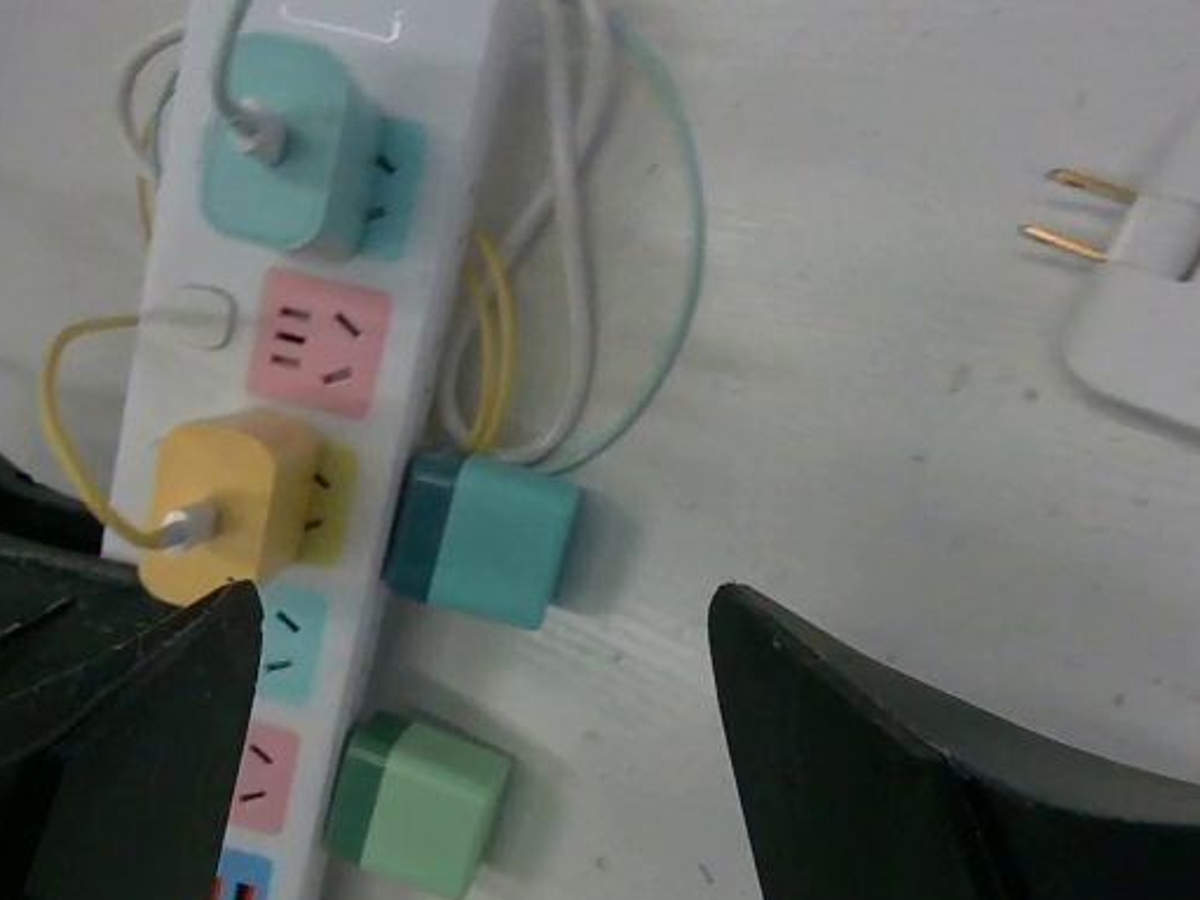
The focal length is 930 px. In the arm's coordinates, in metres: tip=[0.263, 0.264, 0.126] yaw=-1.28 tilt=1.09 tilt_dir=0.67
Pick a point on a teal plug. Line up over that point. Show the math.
Teal plug: at (303, 202)
Going straight down, the gripper lands at: (738, 598)
Error right in the image ≈ -0.051 m
Error up in the image ≈ 0.083 m
Image right, in the arm's axes = (cos(yaw), sin(yaw)) = (cos(-1.28), sin(-1.28)) = (0.287, -0.958)
Image up, in the arm's axes = (-sin(yaw), cos(yaw)) = (0.958, 0.287)
Move = error right × image right + error up × image up = -0.051 × (0.287, -0.958) + 0.083 × (0.958, 0.287) = (0.065, 0.073) m
Goal = tip + move = (0.263, 0.264) + (0.065, 0.073) = (0.328, 0.337) m
Distance to move = √(0.065² + 0.073²) = 0.098 m
Lined up before the move (within 0.02 m)? 0.098 ≥ 0.02, so no
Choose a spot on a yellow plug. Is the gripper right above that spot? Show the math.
Yellow plug: at (247, 460)
Going straight down, the gripper lands at: (738, 598)
Error right in the image ≈ -0.072 m
Error up in the image ≈ 0.031 m
Image right, in the arm's axes = (cos(yaw), sin(yaw)) = (cos(-1.28), sin(-1.28)) = (0.287, -0.958)
Image up, in the arm's axes = (-sin(yaw), cos(yaw)) = (0.958, 0.287)
Move = error right × image right + error up × image up = -0.072 × (0.287, -0.958) + 0.031 × (0.958, 0.287) = (0.009, 0.078) m
Goal = tip + move = (0.263, 0.264) + (0.009, 0.078) = (0.272, 0.342) m
Distance to move = √(0.009² + 0.078²) = 0.079 m
Lined up (within 0.02 m)? 0.079 ≥ 0.02, so no
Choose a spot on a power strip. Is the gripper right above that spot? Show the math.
Power strip: at (336, 343)
Going straight down, the gripper lands at: (738, 598)
Error right in the image ≈ -0.080 m
Error up in the image ≈ 0.066 m
Image right, in the arm's axes = (cos(yaw), sin(yaw)) = (cos(-1.28), sin(-1.28)) = (0.287, -0.958)
Image up, in the arm's axes = (-sin(yaw), cos(yaw)) = (0.958, 0.287)
Move = error right × image right + error up × image up = -0.080 × (0.287, -0.958) + 0.066 × (0.958, 0.287) = (0.040, 0.096) m
Goal = tip + move = (0.263, 0.264) + (0.040, 0.096) = (0.303, 0.360) m
Distance to move = √(0.040² + 0.096²) = 0.104 m
Lined up (within 0.02 m)? 0.104 ≥ 0.02, so no
